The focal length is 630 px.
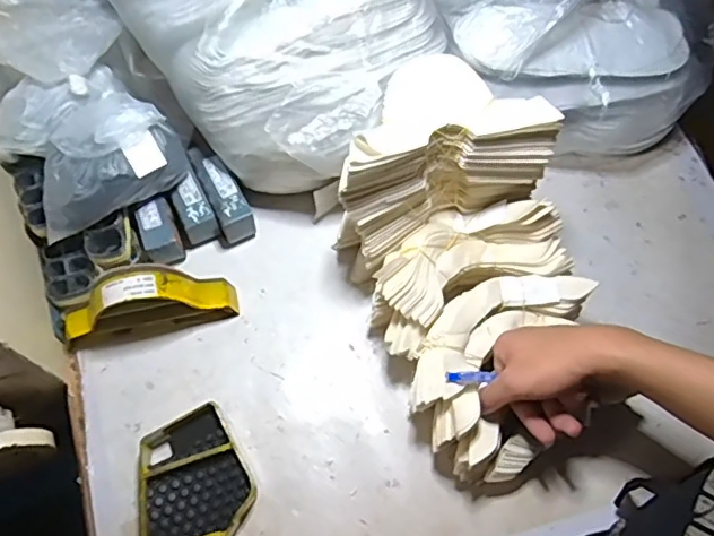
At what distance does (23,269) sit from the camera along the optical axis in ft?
1.956

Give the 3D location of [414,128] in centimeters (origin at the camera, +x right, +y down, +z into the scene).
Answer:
(5.1, -12.4, 56.1)

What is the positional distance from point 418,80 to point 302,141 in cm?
11.9

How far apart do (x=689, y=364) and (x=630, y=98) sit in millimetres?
330

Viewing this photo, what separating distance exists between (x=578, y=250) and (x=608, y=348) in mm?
238

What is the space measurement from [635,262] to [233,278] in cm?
43.1

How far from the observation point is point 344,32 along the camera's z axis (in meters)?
0.567

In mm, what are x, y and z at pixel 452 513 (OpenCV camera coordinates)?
(87, 223, 575)

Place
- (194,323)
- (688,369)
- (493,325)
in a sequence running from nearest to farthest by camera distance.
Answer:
(688,369) < (493,325) < (194,323)

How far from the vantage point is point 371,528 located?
56.8cm

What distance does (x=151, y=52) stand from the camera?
0.594 meters

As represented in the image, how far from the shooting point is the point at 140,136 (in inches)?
22.81

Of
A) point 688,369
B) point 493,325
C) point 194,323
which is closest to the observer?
point 688,369

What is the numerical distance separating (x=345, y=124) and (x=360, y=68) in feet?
0.179

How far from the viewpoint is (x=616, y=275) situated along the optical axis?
677mm

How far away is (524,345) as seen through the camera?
0.519 m

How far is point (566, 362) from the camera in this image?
1.602 ft

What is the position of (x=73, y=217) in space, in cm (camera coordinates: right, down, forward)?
(-26.2, -4.7, 58.6)

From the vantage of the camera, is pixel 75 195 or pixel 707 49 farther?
pixel 707 49

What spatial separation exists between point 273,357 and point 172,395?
0.339ft

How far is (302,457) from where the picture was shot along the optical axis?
594mm

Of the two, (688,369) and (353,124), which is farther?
(353,124)

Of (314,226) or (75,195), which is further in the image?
(314,226)
